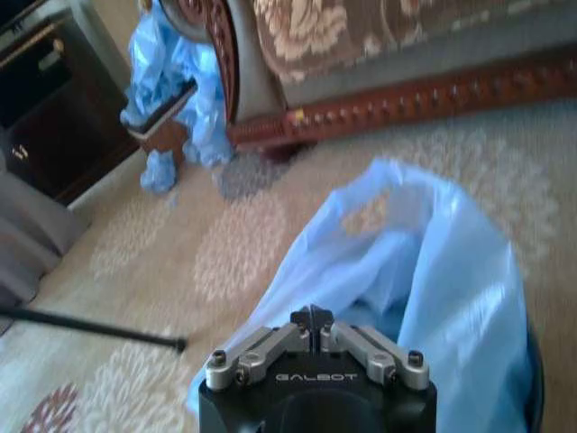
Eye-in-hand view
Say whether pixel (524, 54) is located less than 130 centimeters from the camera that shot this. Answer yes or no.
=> Yes.
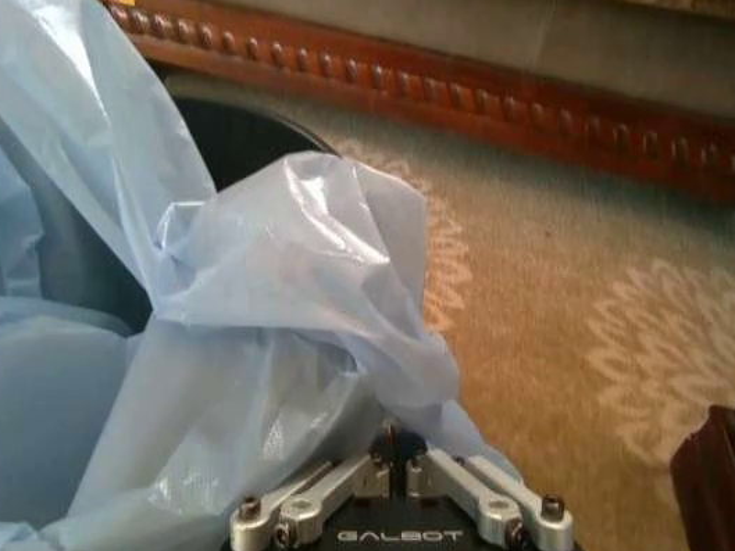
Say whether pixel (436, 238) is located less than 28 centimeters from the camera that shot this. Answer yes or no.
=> No.
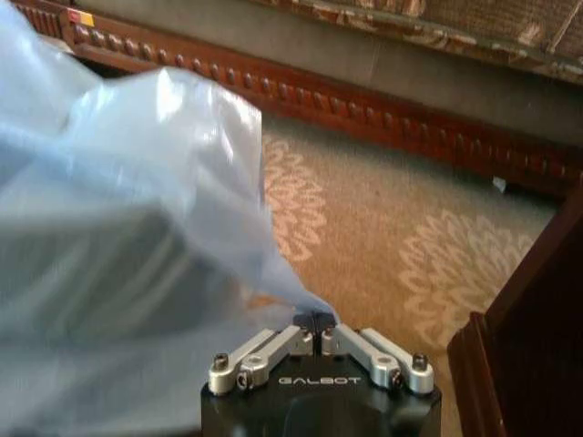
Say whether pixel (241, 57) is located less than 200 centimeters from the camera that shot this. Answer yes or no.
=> Yes.
